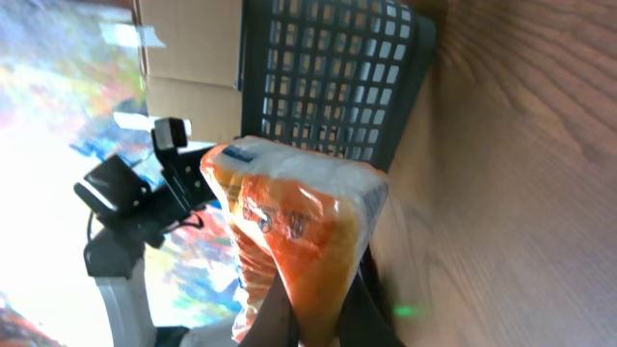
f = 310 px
**Please tell me the depth of the point at (116, 125) as seen from the camera. Answer in a sentence.**
The point at (116, 125) lies at roughly 37.7 in from the camera.

**Please tell me the depth of the point at (167, 19) as seen from the camera. Answer in a sentence.**
The point at (167, 19) lies at roughly 31.7 in from the camera.

**Please tell me the depth of the point at (286, 305) as seen from the camera. Answer in a sentence.**
The point at (286, 305) lies at roughly 2.8 in from the camera.

**Please tell me the depth of the point at (532, 57) as seen from the camera. Answer in a sentence.**
The point at (532, 57) lies at roughly 10.9 in from the camera.

**Please tell me the depth of the point at (520, 269) as seen from the camera. Answer in a sentence.**
The point at (520, 269) lies at roughly 10.4 in from the camera.

**Please tell me the depth of the point at (327, 55) as seen from the camera. Answer in a sentence.**
The point at (327, 55) lies at roughly 17.3 in from the camera.

**Kindly provide the distance between the point at (116, 125) and the point at (520, 269). Answer in a sentence.**
The direct distance between the point at (116, 125) and the point at (520, 269) works out to 41.7 in.

**What's the depth to the point at (505, 309)? Answer in a sentence.**
From the look of it, the point at (505, 309) is 10.8 in from the camera.

